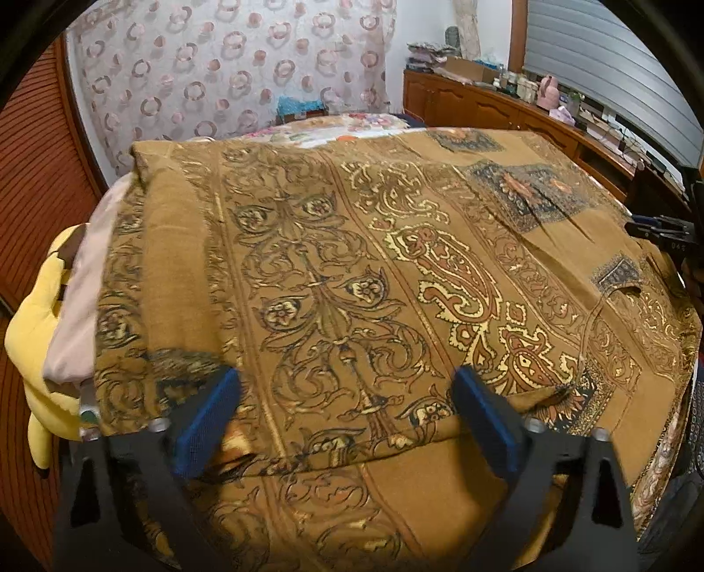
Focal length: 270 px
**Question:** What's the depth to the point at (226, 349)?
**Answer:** 4.8 inches from the camera.

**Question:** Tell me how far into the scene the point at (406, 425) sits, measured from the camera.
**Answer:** 4.0 inches, roughly.

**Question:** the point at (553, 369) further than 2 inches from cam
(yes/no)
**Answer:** Yes

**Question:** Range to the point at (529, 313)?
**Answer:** 5.1 inches.

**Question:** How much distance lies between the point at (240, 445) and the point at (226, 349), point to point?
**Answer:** About 1.9 inches, straight-line.

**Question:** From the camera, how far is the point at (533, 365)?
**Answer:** Looks like 4.3 inches.

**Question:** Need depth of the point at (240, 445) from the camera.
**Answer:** I'd estimate 3.6 inches.

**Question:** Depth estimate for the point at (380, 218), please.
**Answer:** Close to 6.8 inches.

